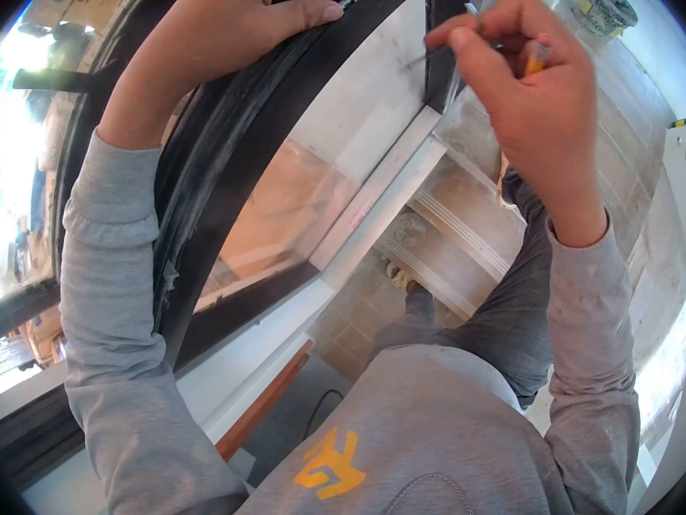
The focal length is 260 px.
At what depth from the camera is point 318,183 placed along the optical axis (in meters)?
0.99

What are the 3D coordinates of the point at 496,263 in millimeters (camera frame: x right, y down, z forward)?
(641, 25, 967)

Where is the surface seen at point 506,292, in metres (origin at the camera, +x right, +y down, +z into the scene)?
(0.283, 0.061, 0.389)

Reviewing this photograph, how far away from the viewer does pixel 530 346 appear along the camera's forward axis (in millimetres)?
331

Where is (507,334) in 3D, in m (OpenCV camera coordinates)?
(0.276, 0.130, 0.365)

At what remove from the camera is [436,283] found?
116.0 cm

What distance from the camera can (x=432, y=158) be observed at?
2.783 ft

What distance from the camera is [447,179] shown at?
975 millimetres

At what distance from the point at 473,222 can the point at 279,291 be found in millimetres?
810

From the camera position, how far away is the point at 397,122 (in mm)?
775

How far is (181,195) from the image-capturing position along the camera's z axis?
0.584 feet

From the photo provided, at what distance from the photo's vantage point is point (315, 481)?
0.504ft

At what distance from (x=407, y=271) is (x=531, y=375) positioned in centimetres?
90.6

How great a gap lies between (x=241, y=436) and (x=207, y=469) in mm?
958

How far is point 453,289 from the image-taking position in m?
1.15
